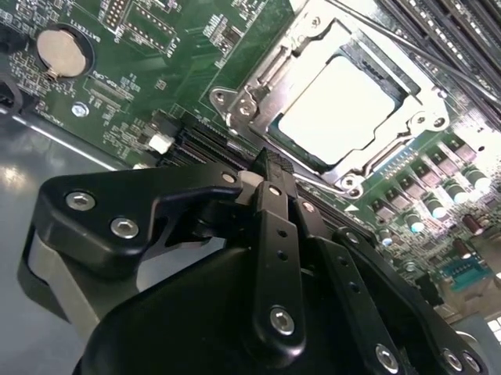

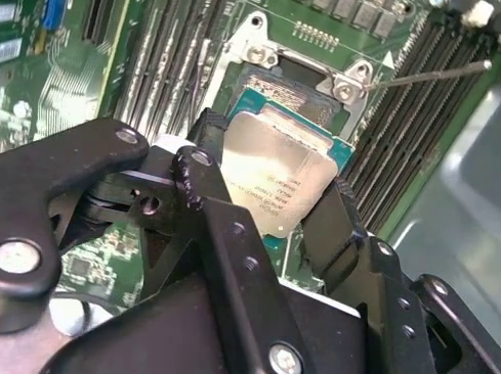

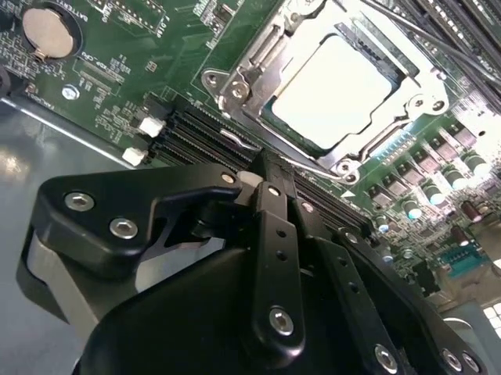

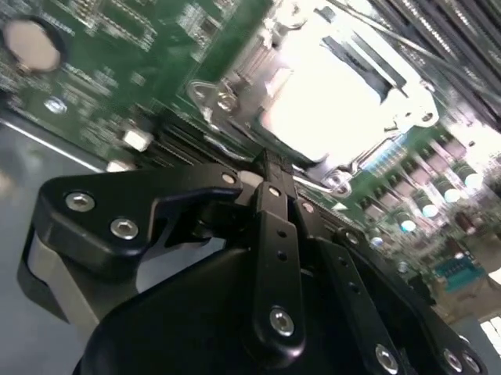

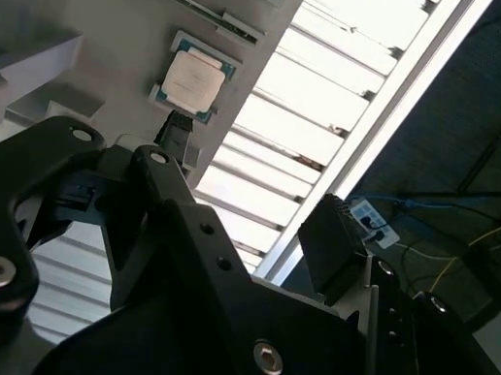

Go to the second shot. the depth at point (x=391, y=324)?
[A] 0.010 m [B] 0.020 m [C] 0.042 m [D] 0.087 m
D
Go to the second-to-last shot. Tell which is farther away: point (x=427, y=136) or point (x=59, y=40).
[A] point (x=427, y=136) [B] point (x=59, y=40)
A
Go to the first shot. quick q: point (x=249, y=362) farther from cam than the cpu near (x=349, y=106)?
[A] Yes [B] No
B
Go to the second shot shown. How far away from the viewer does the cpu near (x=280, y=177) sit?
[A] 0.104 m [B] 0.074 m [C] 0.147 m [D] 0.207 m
C
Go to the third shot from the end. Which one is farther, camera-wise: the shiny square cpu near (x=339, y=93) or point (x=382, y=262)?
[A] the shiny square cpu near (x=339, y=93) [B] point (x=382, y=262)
A
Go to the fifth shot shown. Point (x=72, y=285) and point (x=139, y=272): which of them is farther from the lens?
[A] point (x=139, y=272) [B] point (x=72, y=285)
B
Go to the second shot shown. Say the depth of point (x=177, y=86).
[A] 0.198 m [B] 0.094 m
A
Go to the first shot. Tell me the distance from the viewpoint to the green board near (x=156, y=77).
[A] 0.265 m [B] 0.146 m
B
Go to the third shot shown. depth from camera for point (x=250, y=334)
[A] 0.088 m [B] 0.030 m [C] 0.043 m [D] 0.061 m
D
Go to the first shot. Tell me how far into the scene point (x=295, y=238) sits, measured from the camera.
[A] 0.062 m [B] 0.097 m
B
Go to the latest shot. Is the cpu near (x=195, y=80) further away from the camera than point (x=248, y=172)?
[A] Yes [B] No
B
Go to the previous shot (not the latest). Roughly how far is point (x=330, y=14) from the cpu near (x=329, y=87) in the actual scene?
0.028 m
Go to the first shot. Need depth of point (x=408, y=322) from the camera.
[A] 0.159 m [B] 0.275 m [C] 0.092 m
C
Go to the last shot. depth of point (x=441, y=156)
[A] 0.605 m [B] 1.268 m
B
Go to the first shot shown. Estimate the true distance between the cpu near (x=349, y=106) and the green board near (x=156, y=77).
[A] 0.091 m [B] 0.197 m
A
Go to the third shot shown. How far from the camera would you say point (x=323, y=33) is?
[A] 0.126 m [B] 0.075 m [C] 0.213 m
A
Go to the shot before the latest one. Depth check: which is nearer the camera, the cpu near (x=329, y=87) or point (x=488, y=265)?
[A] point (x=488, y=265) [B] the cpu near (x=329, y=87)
B
